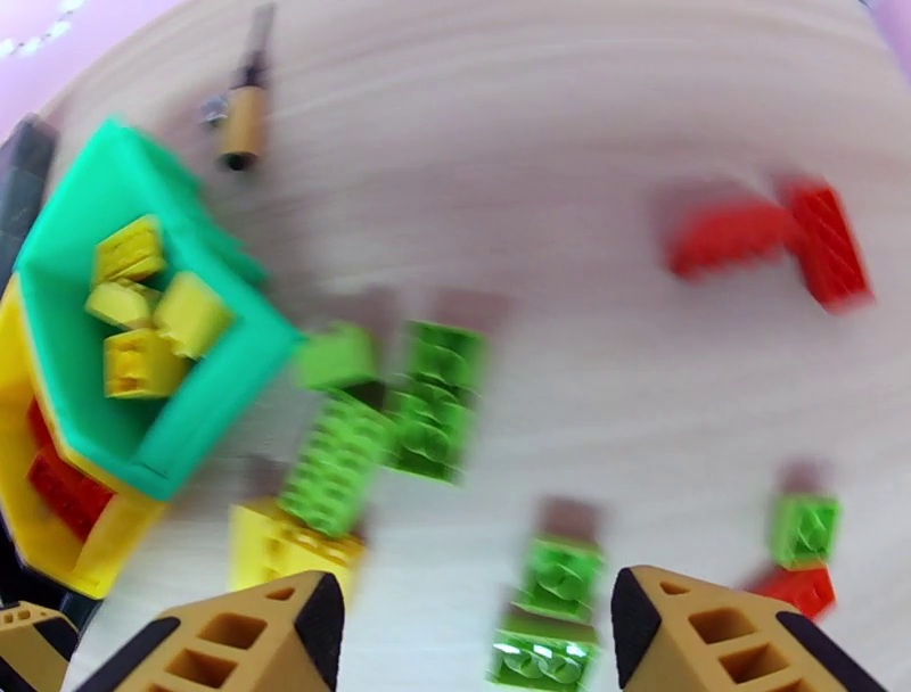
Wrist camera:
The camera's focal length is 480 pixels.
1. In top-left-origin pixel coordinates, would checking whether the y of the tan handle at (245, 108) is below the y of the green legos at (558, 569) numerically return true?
Yes
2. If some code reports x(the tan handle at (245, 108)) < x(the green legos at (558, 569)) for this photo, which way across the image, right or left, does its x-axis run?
Right
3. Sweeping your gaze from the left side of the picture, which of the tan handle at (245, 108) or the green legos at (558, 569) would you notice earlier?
The tan handle
